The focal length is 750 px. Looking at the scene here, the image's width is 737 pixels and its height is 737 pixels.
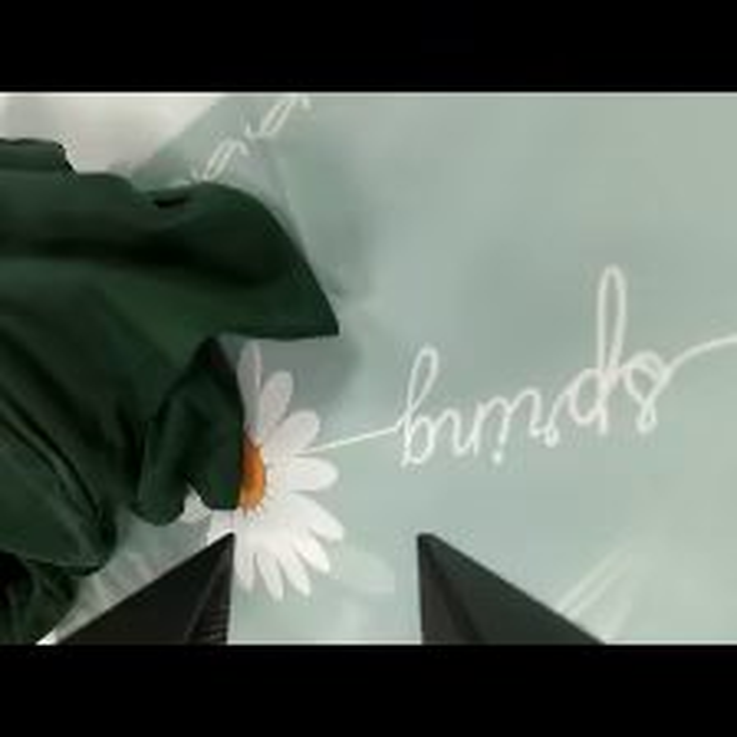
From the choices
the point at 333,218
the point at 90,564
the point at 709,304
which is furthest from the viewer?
the point at 90,564

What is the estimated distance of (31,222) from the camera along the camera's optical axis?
0.960 feet

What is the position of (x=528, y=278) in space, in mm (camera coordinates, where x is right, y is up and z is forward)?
(59, 38, 215)

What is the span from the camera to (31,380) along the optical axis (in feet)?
1.00

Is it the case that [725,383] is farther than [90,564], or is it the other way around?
[90,564]

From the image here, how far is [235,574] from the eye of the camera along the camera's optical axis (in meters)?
0.35

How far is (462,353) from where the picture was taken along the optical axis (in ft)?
0.78

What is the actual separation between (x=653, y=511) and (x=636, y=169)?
92 millimetres

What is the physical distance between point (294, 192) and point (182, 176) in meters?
0.06

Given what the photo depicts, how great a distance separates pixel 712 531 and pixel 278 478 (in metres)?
0.16

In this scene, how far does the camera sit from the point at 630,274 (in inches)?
7.74

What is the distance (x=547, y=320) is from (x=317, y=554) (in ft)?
0.47

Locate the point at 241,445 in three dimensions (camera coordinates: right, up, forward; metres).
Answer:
(-0.033, -0.015, 0.315)

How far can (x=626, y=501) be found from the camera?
21.4 cm

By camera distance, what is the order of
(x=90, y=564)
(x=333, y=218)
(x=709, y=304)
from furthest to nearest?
(x=90, y=564) → (x=333, y=218) → (x=709, y=304)

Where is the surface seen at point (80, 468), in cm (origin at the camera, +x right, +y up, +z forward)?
(-10.1, -2.5, 31.8)

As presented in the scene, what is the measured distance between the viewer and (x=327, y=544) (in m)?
0.30

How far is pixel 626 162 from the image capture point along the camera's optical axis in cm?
19.0

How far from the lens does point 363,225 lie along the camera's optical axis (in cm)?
24.9

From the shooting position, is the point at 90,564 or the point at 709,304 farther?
the point at 90,564

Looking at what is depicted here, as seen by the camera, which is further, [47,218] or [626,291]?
[47,218]

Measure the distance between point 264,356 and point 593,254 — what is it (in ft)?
0.45

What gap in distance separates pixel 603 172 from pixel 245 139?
0.13m
